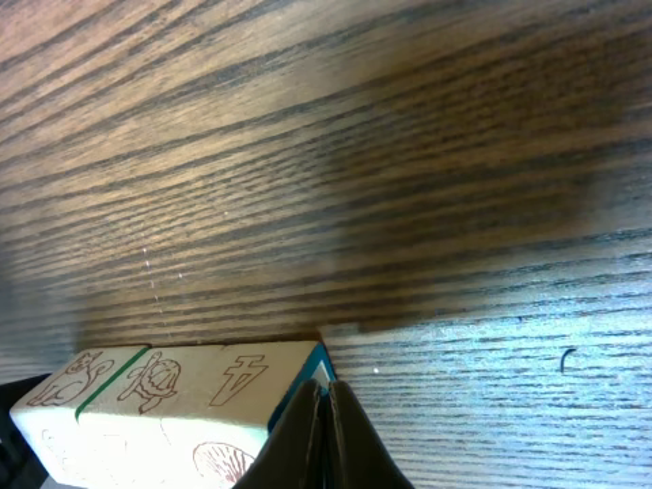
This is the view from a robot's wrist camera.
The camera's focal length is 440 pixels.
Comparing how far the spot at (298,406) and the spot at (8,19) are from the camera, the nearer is the spot at (298,406).
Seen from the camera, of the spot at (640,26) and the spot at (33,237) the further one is the spot at (33,237).
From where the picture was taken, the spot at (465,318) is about 10 cm away.
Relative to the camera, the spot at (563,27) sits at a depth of 7 cm.
